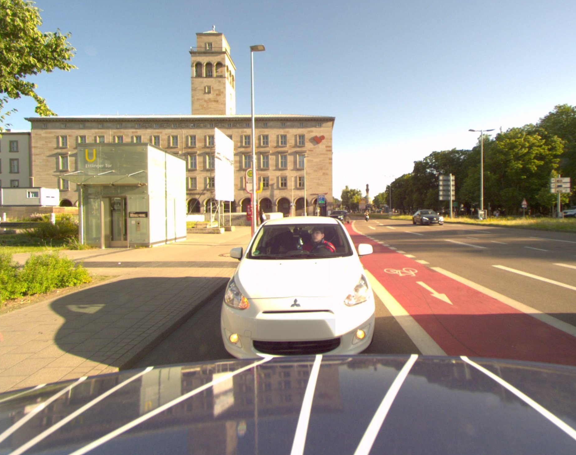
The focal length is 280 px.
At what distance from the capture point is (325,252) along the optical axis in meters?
4.53

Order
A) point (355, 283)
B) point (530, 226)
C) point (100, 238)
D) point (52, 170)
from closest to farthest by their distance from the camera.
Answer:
point (355, 283) < point (100, 238) < point (530, 226) < point (52, 170)

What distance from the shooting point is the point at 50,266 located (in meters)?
6.60

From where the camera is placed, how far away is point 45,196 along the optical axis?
1945 inches

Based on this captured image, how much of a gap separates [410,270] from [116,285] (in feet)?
23.3

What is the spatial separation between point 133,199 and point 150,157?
1.83 metres

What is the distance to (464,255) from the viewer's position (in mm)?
9227

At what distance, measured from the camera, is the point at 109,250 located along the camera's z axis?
12.7 meters

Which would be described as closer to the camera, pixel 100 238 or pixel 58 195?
pixel 100 238

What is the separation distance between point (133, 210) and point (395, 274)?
10.6 meters

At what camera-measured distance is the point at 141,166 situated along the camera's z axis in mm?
11951

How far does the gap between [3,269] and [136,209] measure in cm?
596

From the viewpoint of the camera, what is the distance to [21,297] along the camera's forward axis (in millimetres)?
5397

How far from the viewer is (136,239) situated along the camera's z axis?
12.2 m

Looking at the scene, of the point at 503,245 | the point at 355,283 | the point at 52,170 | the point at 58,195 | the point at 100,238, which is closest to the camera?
the point at 355,283

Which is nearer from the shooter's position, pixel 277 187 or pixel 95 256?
pixel 95 256

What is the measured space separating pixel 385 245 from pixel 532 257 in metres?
5.35

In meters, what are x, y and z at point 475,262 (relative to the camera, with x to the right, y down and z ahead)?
(5.58, 1.05, 7.81)

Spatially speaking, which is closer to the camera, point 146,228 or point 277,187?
point 146,228

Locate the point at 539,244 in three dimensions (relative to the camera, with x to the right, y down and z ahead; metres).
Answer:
(10.31, 0.72, 10.41)

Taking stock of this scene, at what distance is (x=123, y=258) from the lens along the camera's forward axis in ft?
34.2

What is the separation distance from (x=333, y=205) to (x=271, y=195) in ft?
41.2

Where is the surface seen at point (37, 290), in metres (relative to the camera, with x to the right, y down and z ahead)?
(-4.34, 1.10, 5.59)
